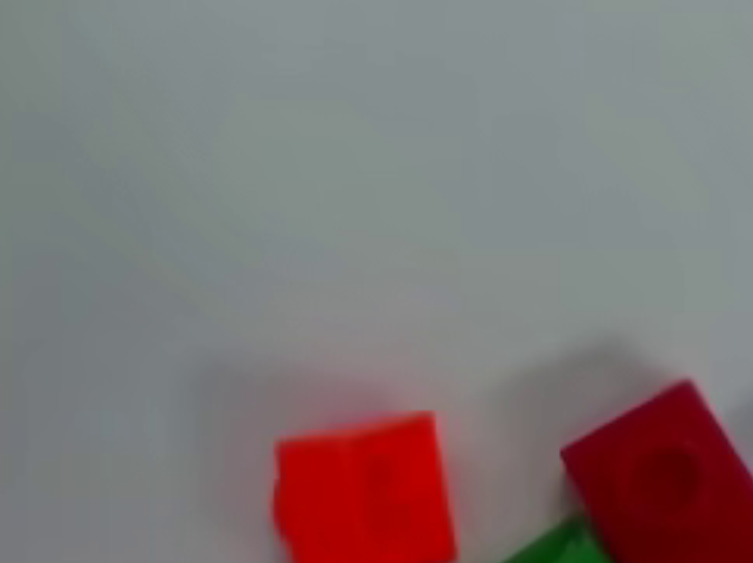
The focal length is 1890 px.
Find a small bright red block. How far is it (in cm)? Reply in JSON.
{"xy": [362, 496], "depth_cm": 18.7}
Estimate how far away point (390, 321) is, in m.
0.200
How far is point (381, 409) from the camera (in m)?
0.200
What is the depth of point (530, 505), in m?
0.198
